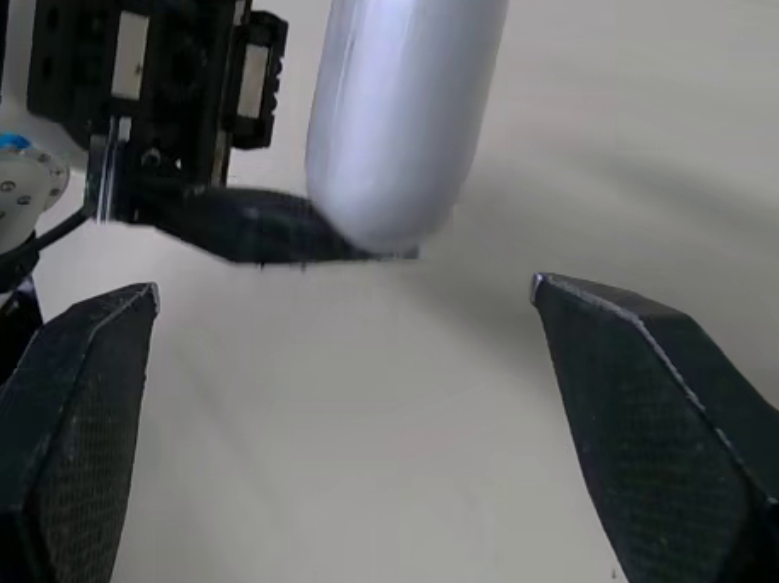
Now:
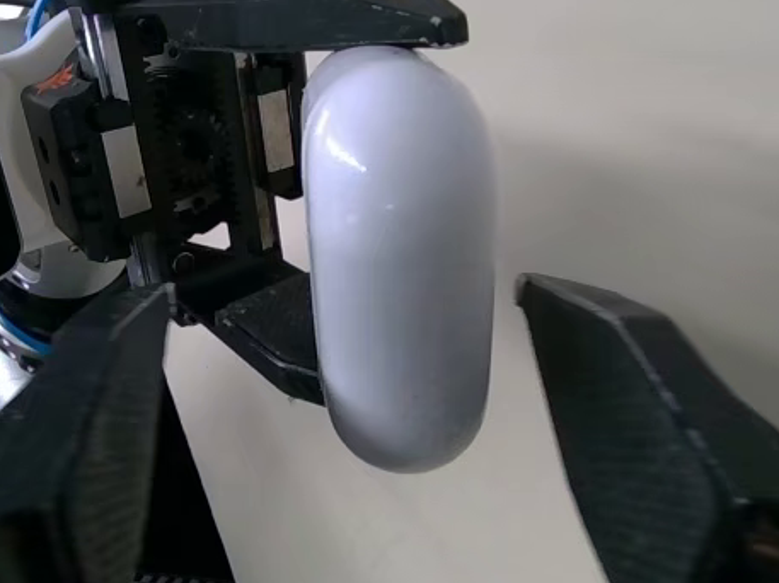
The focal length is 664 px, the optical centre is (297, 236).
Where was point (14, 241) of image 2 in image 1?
moved
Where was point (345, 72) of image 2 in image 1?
moved
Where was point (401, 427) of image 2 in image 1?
moved
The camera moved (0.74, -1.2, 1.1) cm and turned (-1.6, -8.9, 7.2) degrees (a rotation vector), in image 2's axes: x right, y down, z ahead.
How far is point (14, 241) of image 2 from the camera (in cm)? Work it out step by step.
Match in image 1: it moved, so can't triangulate
Depth by eye ≈ 14.5 cm
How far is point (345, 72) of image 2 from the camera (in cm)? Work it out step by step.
Match in image 1: it moved, so can't triangulate
Depth by eye ≈ 8.3 cm
